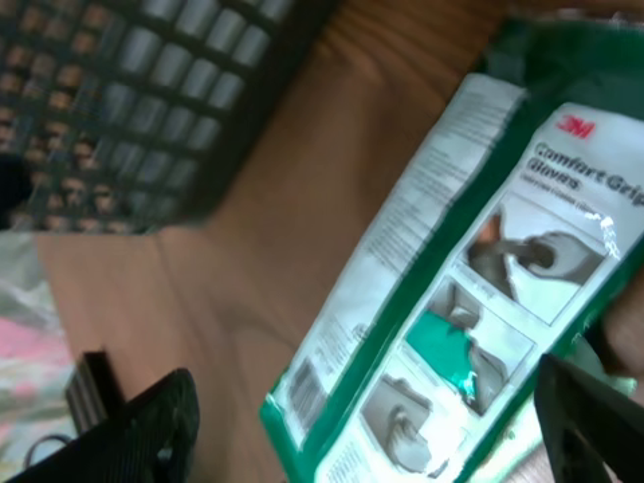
Any idea how far the point at (x=246, y=46) is from the point at (x=392, y=324)? Report lengths in inches. Roughly is fine.
8 in
How much distance separates the camera from the point at (x=91, y=79)? Report lengths in inches. Roughly is fine.
10 in
How far back from the lens is the point at (x=392, y=324)? Report lengths in inches. Roughly is fine.
9 in
